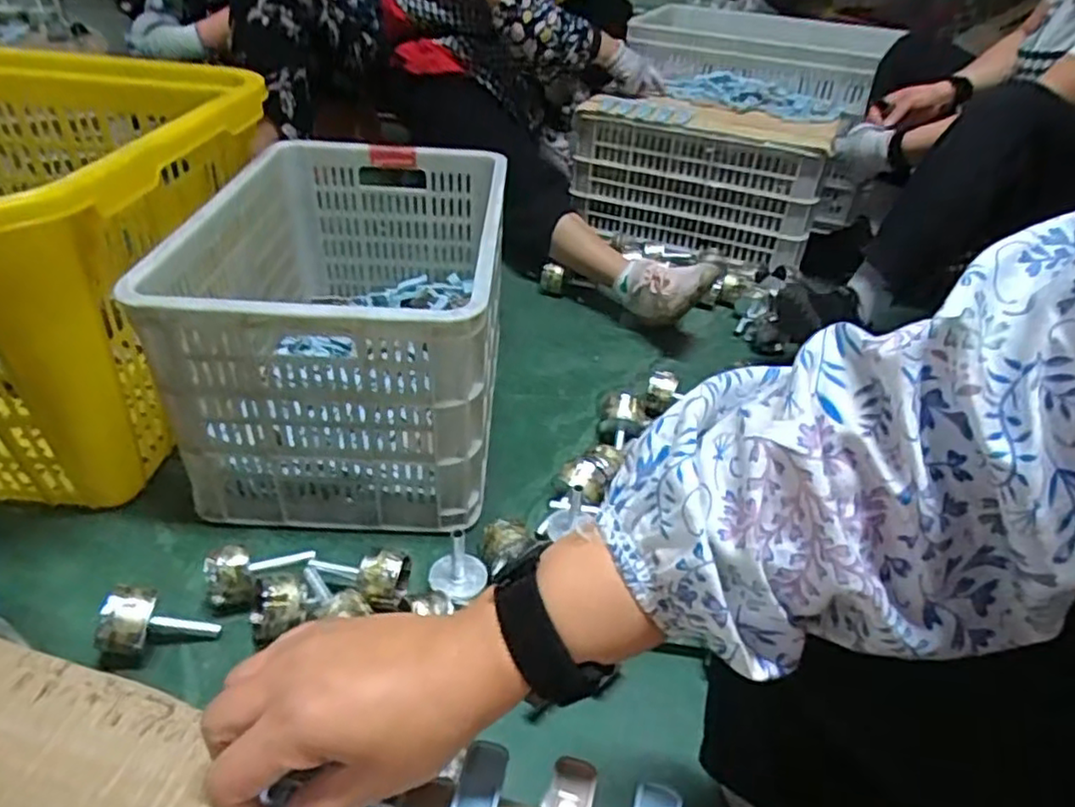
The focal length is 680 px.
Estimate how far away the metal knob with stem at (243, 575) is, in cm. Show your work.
Edges: (204, 559), (314, 558)
Physical span: about 11.7 cm
Span in the image = sqrt((314 - 204)^2 + (559 - 558)^2) = 110 px
Distance from the camera = focal length * physical span / span in the image = 680 * 11.7 / 110 = 72.3 cm
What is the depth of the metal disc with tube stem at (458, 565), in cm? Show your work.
Edges: (464, 534), (430, 588)
Physical span: about 6.7 cm
Span in the image = sqrt((464 - 430)^2 + (588 - 534)^2) = 64 px
Distance from the camera = focal length * physical span / span in the image = 680 * 6.7 / 64 = 71.2 cm
